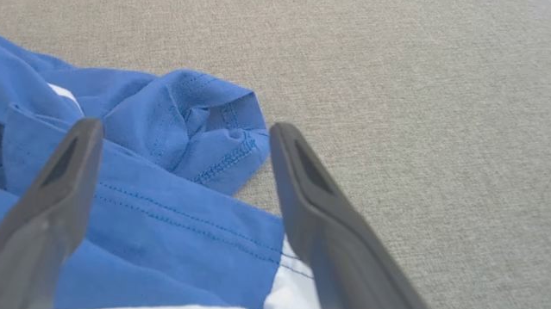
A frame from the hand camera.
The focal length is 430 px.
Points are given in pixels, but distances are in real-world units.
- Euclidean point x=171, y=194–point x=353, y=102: 13.4 cm
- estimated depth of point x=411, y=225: 21.9 cm
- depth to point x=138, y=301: 15.3 cm
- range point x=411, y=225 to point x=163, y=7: 22.1 cm
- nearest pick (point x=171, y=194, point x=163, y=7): Point x=171, y=194
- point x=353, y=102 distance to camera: 26.3 cm
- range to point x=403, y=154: 24.5 cm
